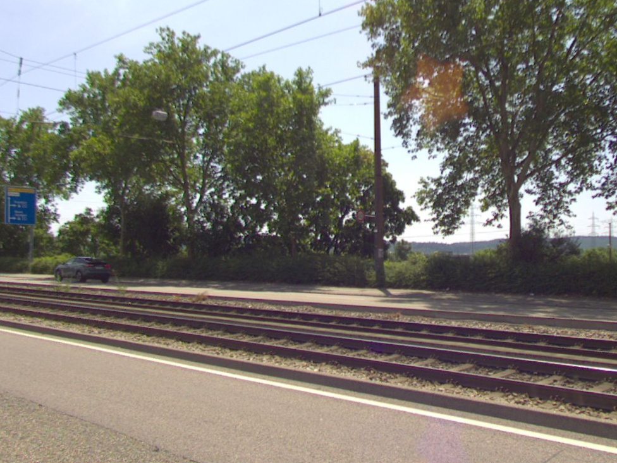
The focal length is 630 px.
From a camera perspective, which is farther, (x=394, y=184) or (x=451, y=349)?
(x=394, y=184)

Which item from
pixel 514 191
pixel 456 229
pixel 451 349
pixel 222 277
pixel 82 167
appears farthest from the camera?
pixel 82 167

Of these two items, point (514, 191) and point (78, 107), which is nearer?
point (514, 191)

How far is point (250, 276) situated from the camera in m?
38.3

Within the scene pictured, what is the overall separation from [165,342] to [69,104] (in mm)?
44193

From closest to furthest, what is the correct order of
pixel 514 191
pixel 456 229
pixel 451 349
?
1. pixel 451 349
2. pixel 514 191
3. pixel 456 229

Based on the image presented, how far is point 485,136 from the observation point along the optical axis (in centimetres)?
2847

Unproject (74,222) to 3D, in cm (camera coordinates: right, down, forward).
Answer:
(-2830, -96, 8003)

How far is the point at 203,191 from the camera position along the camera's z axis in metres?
45.8

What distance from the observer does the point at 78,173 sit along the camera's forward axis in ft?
160

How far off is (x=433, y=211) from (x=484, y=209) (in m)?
2.83

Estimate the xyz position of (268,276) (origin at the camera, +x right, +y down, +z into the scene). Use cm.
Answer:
(-224, 256, 3734)

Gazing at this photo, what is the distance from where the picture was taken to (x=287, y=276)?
3624cm

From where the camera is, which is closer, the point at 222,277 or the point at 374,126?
the point at 374,126

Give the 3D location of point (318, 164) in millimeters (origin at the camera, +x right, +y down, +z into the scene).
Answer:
(719, -4024, 38935)

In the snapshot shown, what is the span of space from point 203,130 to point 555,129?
31.1 m

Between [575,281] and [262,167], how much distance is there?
22.5 metres

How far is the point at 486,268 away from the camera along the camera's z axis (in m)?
27.8

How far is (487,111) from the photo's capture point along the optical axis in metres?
31.8

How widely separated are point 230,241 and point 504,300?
76.0 ft

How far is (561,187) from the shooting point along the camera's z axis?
97.9 ft

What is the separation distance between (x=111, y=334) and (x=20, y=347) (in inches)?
86.7

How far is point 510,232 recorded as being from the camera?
92.8ft
